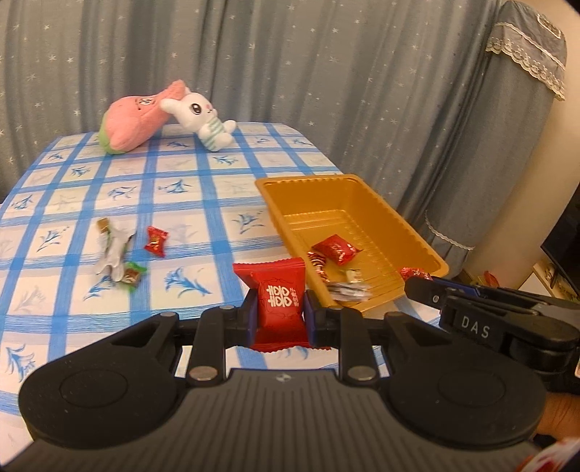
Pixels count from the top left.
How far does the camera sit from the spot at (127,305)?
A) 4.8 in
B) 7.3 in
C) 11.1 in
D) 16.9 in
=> C
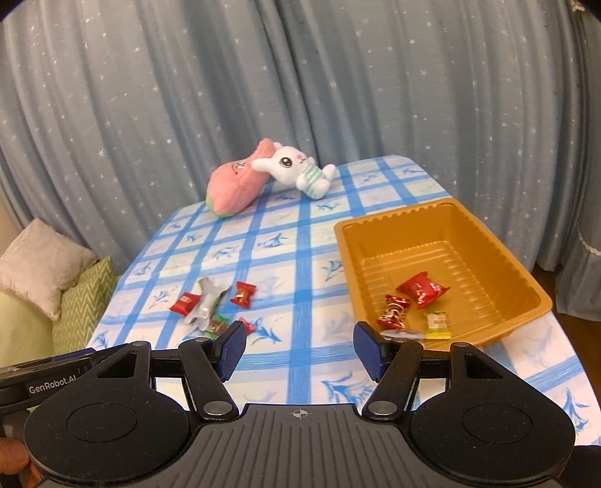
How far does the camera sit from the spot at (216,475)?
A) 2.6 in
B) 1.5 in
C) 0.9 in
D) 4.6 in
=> B
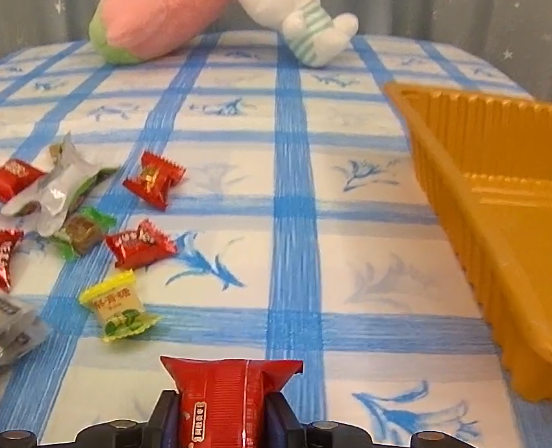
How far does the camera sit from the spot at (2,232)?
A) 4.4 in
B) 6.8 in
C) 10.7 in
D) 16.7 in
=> C
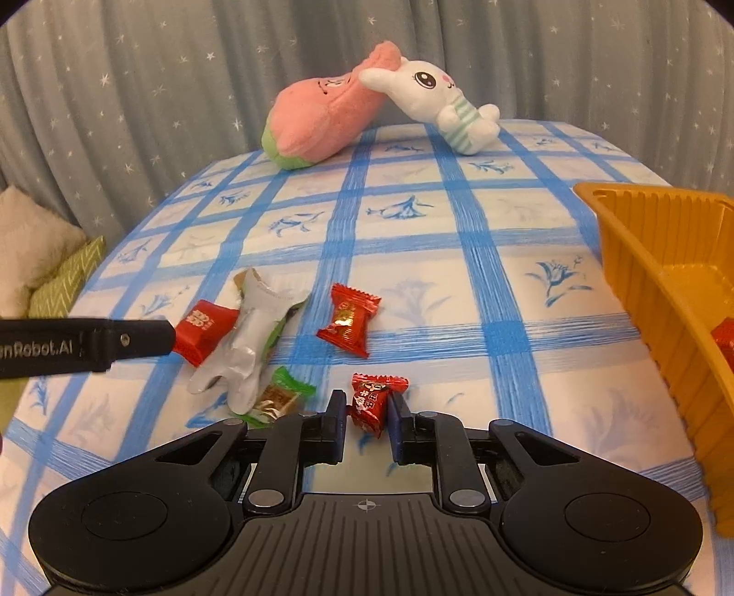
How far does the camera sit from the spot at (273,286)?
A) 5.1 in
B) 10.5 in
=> B
